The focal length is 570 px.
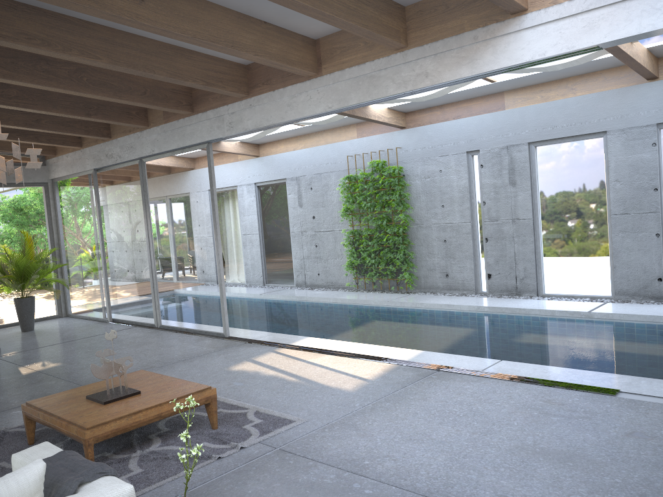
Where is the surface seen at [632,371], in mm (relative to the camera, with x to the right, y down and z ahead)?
(2803, 1141, 5339)

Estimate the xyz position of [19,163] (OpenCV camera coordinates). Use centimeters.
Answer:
(-593, -162, 1090)

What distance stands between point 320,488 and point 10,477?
172 cm

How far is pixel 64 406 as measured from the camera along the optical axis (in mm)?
4271

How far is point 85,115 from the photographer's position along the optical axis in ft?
25.9

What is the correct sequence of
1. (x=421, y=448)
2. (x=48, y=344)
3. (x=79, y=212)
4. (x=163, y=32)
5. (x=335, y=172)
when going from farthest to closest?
(x=335, y=172) → (x=79, y=212) → (x=48, y=344) → (x=163, y=32) → (x=421, y=448)

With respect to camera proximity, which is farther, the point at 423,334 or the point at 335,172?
the point at 335,172

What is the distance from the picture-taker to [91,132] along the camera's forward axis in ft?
30.1

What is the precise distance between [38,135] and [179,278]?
3583 mm

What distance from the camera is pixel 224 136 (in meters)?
7.52

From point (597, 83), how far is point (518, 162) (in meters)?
1.59

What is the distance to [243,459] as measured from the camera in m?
3.91

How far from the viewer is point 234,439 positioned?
14.0 ft

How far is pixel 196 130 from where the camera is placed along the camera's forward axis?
25.8 ft

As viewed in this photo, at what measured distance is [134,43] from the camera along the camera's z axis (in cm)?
592

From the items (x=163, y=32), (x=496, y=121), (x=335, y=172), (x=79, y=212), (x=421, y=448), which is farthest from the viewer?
(x=335, y=172)

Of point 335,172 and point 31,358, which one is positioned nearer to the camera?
point 31,358

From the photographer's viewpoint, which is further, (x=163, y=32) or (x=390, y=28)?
(x=390, y=28)

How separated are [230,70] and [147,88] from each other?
1247mm

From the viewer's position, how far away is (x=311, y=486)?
3.44 meters

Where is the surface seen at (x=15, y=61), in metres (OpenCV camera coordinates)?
(-3.39, -2.01, 6.18)

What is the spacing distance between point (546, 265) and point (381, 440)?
6.10 meters

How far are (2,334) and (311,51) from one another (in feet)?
24.8
